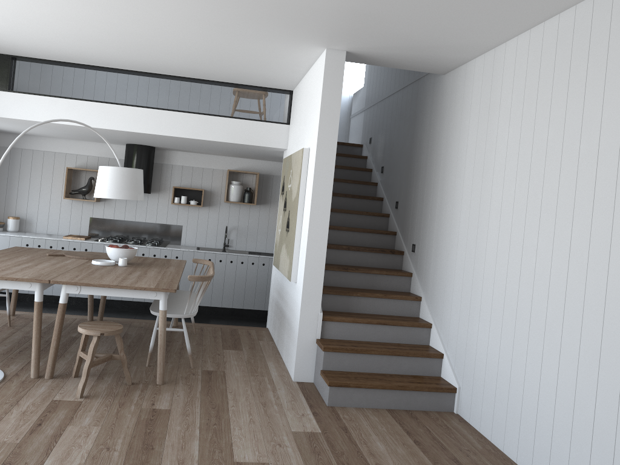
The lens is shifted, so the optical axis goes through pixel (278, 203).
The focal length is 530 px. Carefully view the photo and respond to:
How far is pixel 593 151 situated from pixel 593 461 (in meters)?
1.63

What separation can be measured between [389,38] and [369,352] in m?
2.50

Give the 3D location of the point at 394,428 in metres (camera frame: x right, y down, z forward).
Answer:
(0.81, 1.57, 3.72)

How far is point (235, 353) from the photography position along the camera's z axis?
17.1 ft

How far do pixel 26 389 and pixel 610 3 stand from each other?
4.42m

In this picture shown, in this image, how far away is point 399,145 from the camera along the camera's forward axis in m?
6.03

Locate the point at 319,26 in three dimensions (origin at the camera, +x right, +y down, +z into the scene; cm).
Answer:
(30, -134, 405)

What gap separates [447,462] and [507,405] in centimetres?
59

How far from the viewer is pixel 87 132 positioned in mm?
6651

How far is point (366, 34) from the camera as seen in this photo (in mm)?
4111

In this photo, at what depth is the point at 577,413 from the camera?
288 centimetres

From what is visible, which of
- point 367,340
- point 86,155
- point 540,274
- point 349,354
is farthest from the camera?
point 86,155

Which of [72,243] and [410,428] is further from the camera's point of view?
[72,243]

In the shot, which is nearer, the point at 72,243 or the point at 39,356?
the point at 39,356

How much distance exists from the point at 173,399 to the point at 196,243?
14.0 feet

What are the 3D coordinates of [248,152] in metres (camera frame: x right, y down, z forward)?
(-0.42, -0.69, 7.22)

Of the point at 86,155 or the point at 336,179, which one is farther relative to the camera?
the point at 86,155

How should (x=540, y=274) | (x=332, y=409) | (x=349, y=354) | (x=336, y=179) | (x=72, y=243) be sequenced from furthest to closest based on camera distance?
(x=72, y=243) > (x=336, y=179) > (x=349, y=354) > (x=332, y=409) > (x=540, y=274)

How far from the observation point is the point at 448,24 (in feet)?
12.3

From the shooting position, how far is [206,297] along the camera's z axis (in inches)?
296

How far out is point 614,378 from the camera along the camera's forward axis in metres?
2.65

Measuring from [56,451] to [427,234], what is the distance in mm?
3524

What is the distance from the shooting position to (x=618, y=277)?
2689 mm
